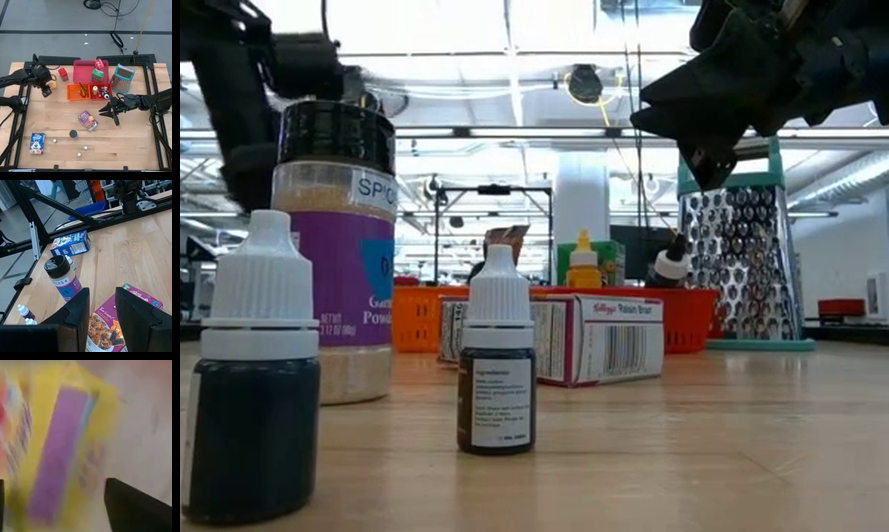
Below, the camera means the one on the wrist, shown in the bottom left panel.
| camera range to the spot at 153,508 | 83 millimeters |
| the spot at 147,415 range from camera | 212 millimeters |
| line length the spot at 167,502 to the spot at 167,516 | 144 millimeters |
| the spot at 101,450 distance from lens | 208 millimeters |
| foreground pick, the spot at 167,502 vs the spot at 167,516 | The spot at 167,516 |
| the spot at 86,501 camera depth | 207 millimeters |
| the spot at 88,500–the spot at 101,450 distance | 40 millimeters |
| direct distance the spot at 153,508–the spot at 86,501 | 128 millimeters |
